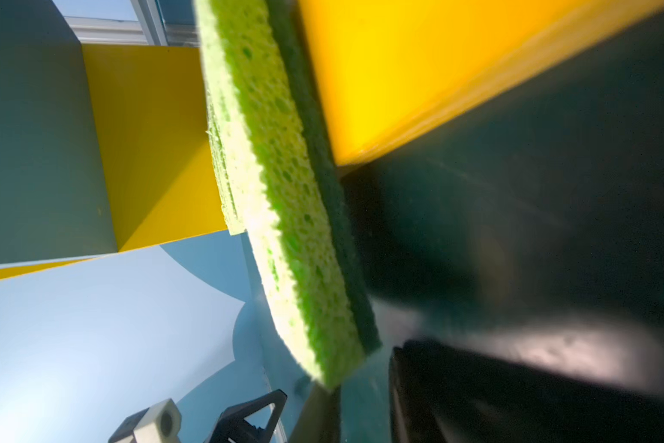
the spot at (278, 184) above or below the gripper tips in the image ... above
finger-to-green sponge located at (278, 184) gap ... 6 centimetres
